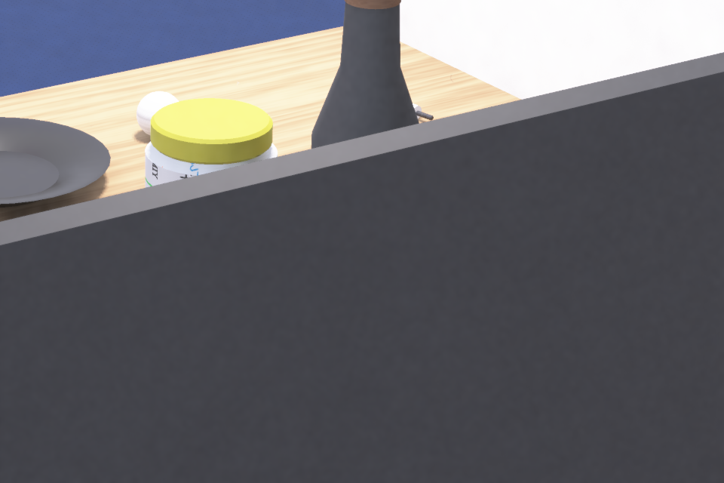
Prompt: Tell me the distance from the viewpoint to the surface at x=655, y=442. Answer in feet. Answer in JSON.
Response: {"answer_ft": 4.4}

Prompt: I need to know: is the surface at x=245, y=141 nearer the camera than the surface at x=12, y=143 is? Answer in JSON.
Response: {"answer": true}

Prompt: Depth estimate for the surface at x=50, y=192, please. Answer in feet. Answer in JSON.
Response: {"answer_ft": 5.7}

